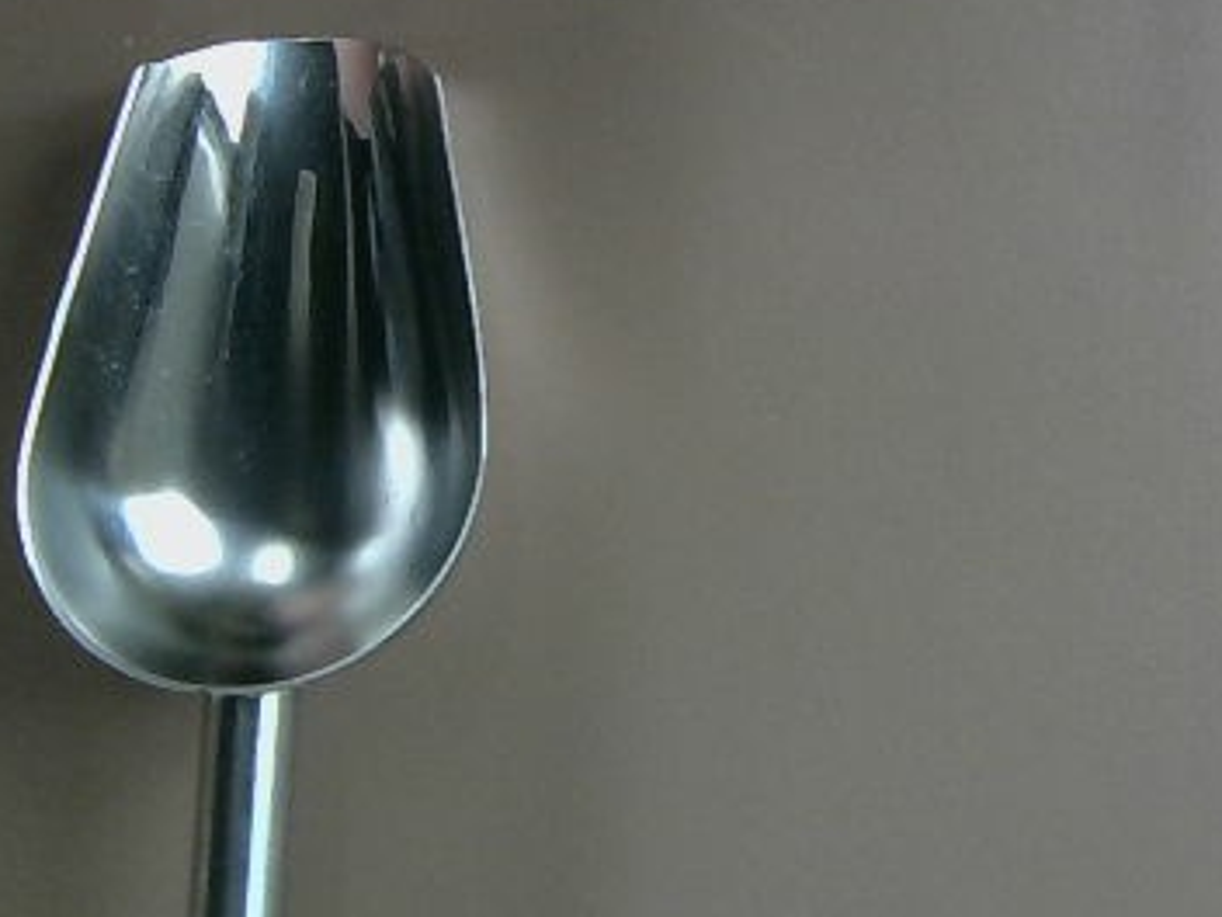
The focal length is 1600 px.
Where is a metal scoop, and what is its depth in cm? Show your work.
Position in the image: (265, 366)
Edge pixels: (15, 488), (434, 588)
Apparent size = sqrt((434 - 15)^2 + (588 - 488)^2) = 431 px
Real size ≈ 9.1 cm
Depth = focal length * real size / apparent size = 1600 * 9.1 / 431 = 33.8 cm
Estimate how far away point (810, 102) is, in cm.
38.8
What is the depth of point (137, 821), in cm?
37.4
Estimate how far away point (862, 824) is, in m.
0.376
